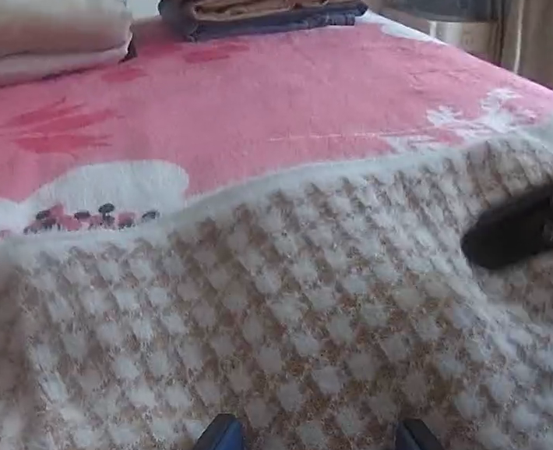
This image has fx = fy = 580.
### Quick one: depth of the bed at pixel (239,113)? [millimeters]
438 millimeters

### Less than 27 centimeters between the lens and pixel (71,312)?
yes

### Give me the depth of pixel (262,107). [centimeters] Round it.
45 centimeters

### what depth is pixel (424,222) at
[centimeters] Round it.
21 centimeters

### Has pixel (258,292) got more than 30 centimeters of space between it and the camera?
no

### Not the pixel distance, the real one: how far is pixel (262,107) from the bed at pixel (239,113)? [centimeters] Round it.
2 centimeters

